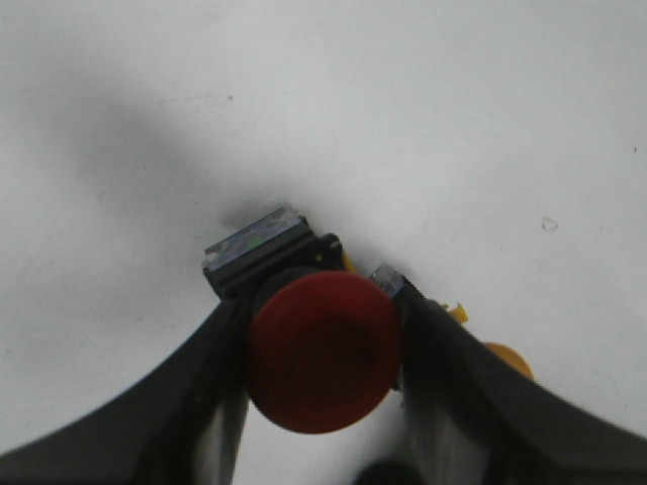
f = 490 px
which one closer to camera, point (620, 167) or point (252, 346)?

Point (252, 346)

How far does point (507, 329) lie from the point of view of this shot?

Approximately 9.1 inches

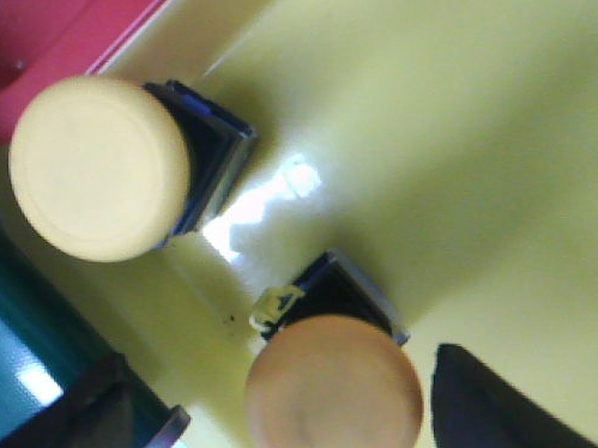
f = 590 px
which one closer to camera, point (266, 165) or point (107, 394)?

Point (107, 394)

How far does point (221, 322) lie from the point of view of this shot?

Approximately 7.9 inches

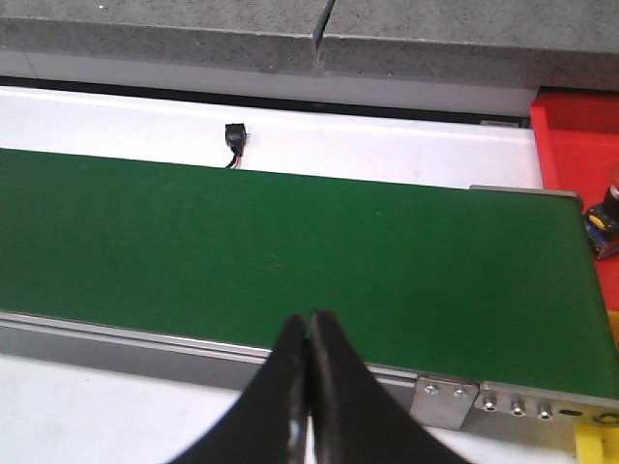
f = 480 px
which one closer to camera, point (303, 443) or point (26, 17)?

Point (303, 443)

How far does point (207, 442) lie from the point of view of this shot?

Approximately 2.6 inches

